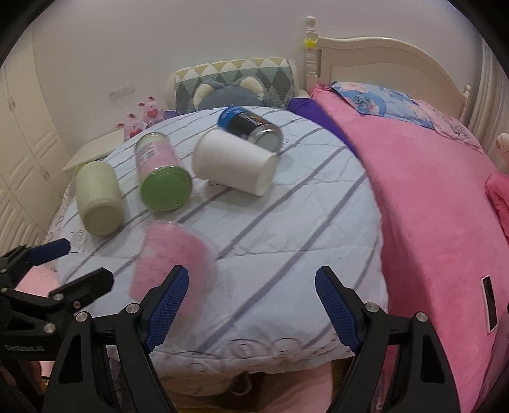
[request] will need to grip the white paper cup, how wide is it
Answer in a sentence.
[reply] I'd put it at 5.7 centimeters.
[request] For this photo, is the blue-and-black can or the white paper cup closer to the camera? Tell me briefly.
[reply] Looks like the white paper cup.
